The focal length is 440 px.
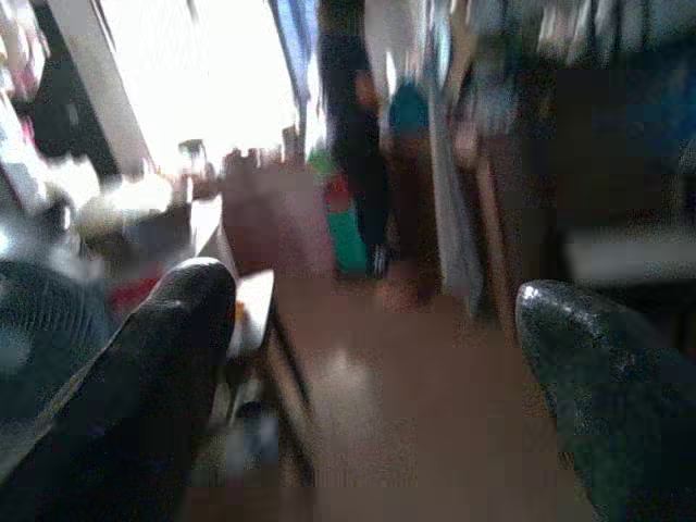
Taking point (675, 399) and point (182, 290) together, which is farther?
point (182, 290)

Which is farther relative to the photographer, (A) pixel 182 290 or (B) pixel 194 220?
(B) pixel 194 220

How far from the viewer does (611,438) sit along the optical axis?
0.226 ft

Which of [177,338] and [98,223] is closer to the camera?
[177,338]

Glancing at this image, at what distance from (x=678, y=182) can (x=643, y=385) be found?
31.32 inches

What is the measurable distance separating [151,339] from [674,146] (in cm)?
120.9

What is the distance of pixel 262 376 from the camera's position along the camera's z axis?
96.4 cm

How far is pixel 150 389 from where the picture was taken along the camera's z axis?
0.061m

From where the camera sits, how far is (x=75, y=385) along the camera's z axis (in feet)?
0.198

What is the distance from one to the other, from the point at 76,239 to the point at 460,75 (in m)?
0.979

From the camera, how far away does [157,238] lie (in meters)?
0.924

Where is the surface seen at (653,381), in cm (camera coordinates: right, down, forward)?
(4.4, 1.7, 6.4)

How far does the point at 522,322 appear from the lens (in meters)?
0.101

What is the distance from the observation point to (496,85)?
1.141 metres

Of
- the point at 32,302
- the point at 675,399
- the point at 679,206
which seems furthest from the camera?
the point at 679,206

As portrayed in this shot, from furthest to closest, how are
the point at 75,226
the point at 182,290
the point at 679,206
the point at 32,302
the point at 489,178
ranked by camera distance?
the point at 489,178 → the point at 75,226 → the point at 679,206 → the point at 32,302 → the point at 182,290

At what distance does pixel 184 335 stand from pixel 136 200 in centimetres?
102.3

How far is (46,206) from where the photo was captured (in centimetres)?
110.9

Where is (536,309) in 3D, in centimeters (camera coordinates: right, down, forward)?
(4.0, 1.0, 9.5)

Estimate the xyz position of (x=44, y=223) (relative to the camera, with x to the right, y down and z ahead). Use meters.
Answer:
(-0.714, -0.092, 1.015)

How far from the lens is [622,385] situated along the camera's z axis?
0.068m

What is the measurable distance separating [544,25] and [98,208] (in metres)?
1.179

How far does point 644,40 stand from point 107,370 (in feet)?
4.354
